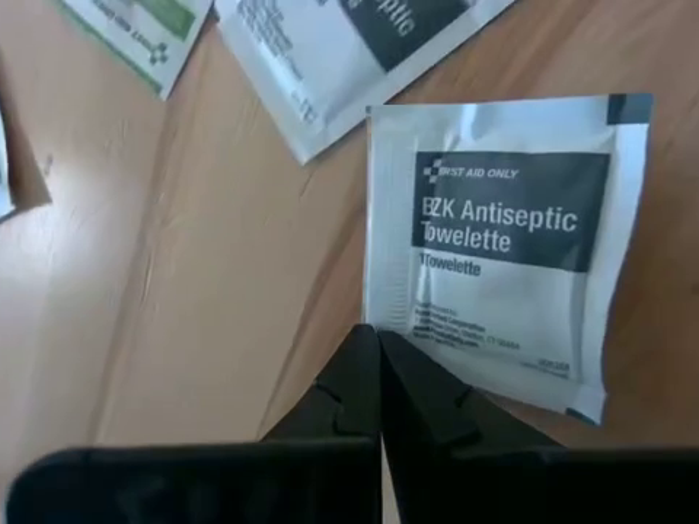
**i need the depth for the white antiseptic towelette packet located at (504, 249)**
9.3 cm.

**Depth reading at pixel (174, 409)?**
13.1 cm.

**Okay, pixel (13, 61) versus pixel (297, 414): which one's closer to the camera?**
Pixel (297, 414).

**From where this photo was taken, how far away is pixel (380, 150)?**
9.9 cm.

**depth of pixel (83, 85)**
12.6 cm.

**In this picture, how far from the camera is pixel (5, 348)?**
15.6 cm.

**Tell me how far it is between pixel (174, 409) and the white antiseptic towelette packet located at (504, 249).**
9.9 cm.

